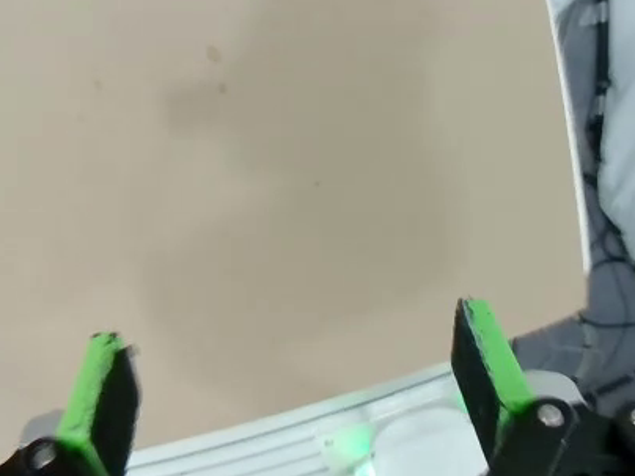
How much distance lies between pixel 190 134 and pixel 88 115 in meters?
0.075

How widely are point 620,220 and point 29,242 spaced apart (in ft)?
4.881

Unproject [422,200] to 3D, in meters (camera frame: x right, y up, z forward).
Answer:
(0.074, 0.027, 0.401)

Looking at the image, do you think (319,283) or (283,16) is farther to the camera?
(319,283)

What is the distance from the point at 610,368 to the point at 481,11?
1568mm

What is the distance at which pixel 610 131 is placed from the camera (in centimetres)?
138.7

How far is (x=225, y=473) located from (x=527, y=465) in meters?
0.682

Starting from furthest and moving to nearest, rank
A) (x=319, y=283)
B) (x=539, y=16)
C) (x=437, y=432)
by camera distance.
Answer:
1. (x=437, y=432)
2. (x=319, y=283)
3. (x=539, y=16)

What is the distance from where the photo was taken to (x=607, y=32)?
124.2 cm

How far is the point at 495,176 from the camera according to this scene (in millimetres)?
395

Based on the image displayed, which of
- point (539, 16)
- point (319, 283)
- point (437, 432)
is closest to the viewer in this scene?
point (539, 16)

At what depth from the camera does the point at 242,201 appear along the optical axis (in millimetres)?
398

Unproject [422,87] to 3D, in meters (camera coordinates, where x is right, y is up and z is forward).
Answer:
(0.069, 0.101, 0.366)

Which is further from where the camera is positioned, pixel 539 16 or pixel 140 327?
pixel 140 327

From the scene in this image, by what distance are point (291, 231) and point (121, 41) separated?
17.9cm

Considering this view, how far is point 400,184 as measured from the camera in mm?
396

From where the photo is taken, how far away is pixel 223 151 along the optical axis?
38.3cm

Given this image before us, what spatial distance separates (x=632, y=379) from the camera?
1592 millimetres

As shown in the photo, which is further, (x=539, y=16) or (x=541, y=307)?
(x=541, y=307)

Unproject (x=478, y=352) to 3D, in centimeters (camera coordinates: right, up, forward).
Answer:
(3.6, -2.6, 12.2)

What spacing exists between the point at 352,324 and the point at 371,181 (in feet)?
0.391

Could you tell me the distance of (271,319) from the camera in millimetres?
440

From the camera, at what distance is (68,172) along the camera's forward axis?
1.268 feet
